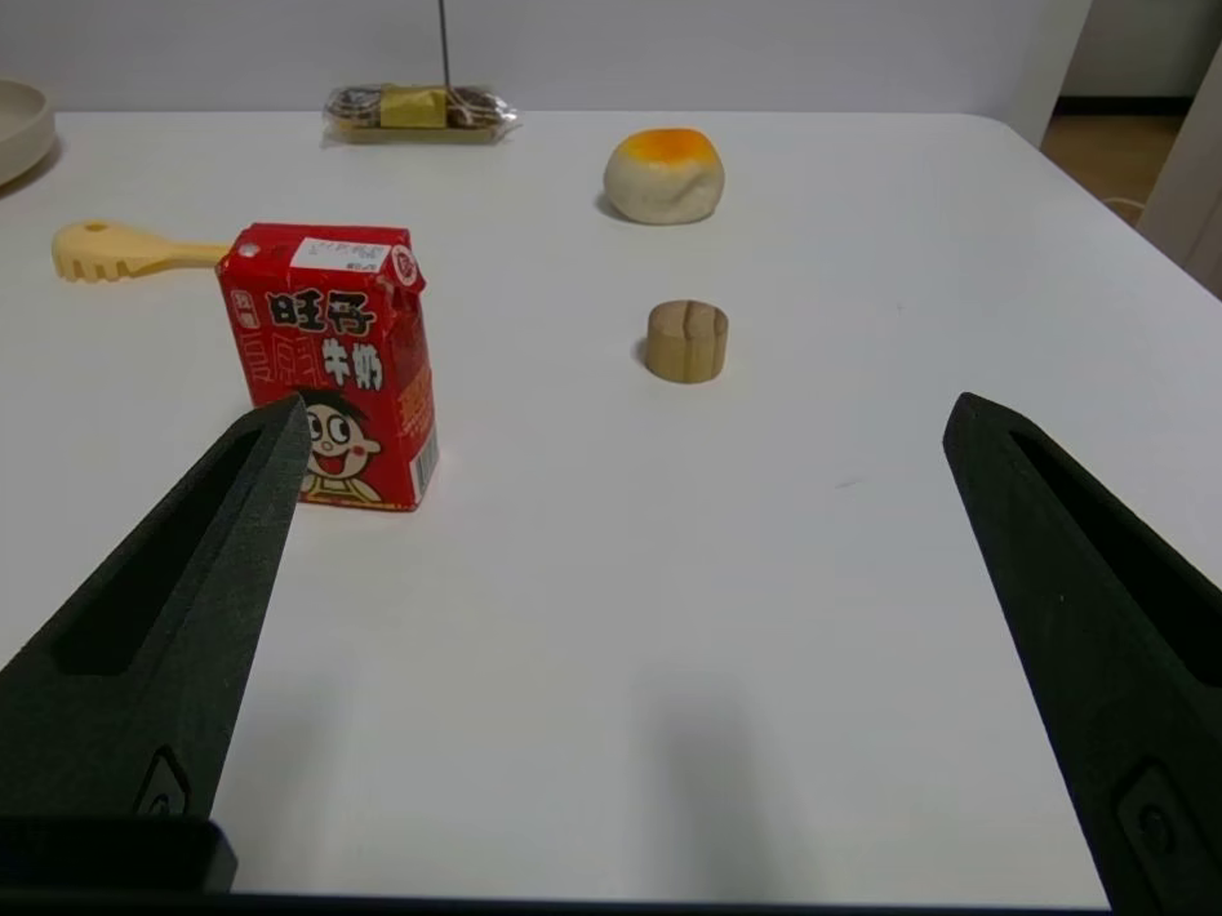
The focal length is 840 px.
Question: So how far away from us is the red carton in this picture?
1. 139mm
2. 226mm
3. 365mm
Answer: 2

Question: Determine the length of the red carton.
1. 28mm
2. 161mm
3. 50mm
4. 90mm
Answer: 4

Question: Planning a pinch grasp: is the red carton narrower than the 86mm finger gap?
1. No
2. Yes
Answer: 2

